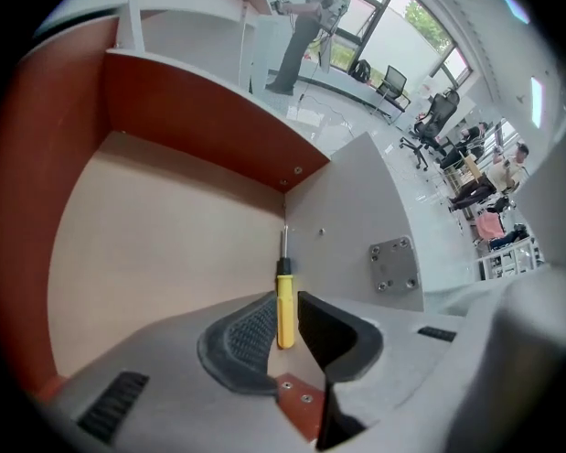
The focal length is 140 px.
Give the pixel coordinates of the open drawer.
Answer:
[164, 240]

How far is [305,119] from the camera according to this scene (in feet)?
3.601

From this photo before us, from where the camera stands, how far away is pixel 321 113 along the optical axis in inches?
49.00

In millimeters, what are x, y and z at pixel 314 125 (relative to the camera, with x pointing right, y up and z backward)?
(285, 934, -1085)

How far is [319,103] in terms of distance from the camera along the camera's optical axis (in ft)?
4.515

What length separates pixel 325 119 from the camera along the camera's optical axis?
3.965 feet

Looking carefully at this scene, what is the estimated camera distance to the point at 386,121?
2.083 metres

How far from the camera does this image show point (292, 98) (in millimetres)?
1255

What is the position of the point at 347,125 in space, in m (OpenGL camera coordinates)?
(0.760, 1.186, -1.304)

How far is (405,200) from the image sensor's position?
3.511ft

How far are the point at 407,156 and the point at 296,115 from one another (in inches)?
74.71

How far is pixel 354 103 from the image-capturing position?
1.853 meters

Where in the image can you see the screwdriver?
[285, 309]
